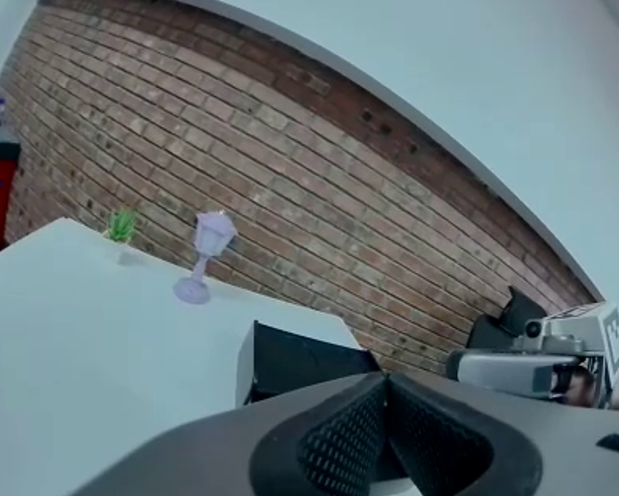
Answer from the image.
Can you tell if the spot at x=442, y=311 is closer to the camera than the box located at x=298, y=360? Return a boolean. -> False
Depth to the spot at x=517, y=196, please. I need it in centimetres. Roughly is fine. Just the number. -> 59
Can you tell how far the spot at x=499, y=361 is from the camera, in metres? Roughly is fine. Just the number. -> 0.12
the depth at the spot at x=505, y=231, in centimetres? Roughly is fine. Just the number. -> 74
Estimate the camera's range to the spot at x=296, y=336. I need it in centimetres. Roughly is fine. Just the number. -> 41
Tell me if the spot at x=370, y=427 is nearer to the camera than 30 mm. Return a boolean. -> False
